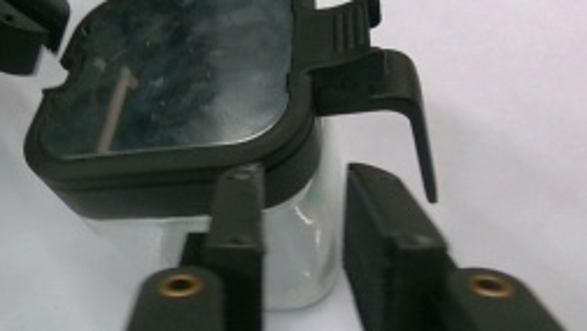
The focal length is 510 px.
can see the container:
Yes
